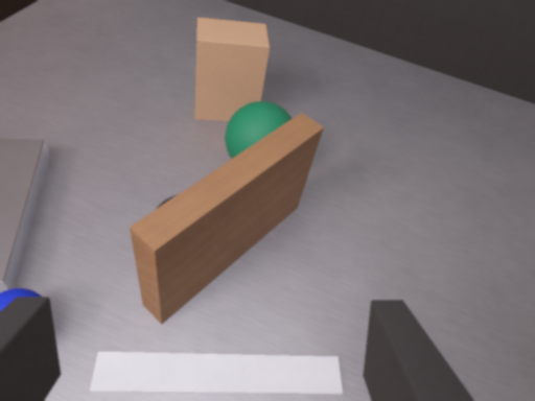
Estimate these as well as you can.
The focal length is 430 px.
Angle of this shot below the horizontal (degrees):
50
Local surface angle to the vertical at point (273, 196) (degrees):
0
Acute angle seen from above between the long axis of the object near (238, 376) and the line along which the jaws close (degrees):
2
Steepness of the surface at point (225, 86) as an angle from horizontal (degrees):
90
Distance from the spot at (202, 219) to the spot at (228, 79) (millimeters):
203
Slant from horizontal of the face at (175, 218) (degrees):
0
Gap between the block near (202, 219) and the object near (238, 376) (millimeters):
21
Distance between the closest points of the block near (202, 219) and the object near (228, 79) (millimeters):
99
